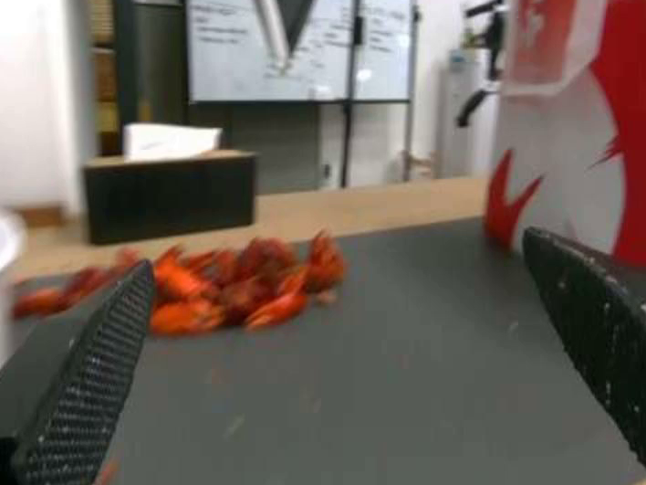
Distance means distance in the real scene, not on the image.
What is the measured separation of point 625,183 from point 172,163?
50.1 centimetres

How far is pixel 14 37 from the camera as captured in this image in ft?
2.031

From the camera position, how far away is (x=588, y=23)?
41.1 cm

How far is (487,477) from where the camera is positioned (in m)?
0.263

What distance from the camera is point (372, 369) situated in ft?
1.146

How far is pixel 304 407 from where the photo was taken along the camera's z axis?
0.307 m

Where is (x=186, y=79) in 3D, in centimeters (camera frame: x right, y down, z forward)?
(-80.9, -71.3, 250.9)

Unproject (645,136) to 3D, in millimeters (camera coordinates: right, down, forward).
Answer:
(267, -66, 379)

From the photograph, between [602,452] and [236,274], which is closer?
[602,452]

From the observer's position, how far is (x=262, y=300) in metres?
0.405

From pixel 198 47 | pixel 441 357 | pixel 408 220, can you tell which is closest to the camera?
pixel 441 357

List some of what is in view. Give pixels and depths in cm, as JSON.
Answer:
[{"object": "red crawfish", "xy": [226, 283], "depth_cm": 42.4}]

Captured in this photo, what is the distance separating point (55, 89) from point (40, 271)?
27.0cm

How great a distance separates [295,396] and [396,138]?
9.552 ft

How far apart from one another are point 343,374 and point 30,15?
0.630 metres

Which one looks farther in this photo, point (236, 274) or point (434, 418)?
point (236, 274)

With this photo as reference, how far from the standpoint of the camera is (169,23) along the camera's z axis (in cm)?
252.4

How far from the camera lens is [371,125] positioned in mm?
3030
